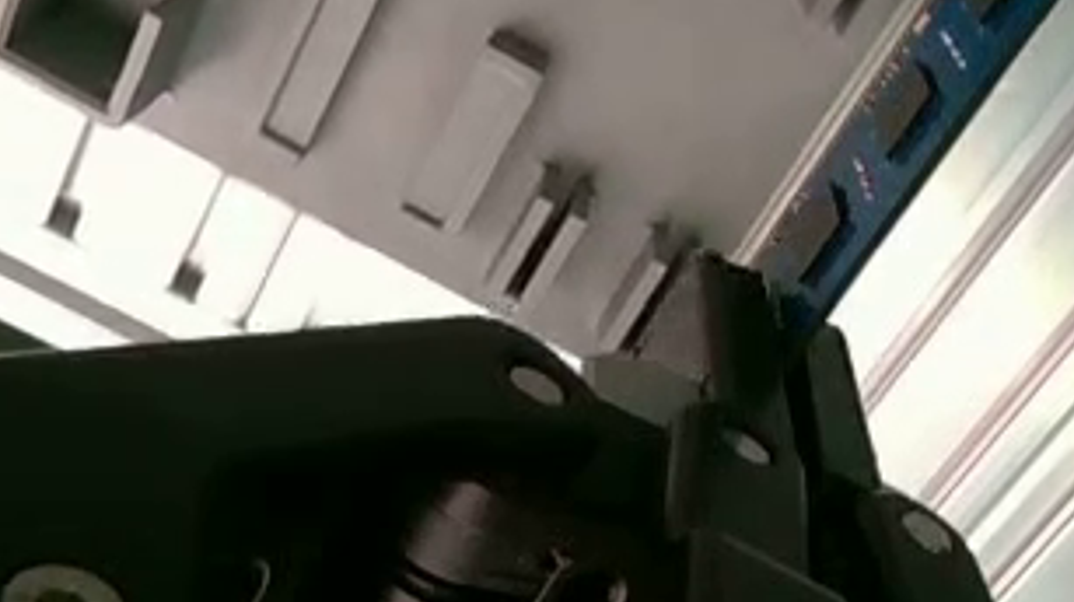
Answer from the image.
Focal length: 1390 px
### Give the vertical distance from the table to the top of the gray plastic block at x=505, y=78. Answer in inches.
It reaches 0.7 in.

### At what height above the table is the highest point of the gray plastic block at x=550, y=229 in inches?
Its top is 1.1 in up.

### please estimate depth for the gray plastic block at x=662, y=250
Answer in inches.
Roughly 15.4 in from the viewpoint.

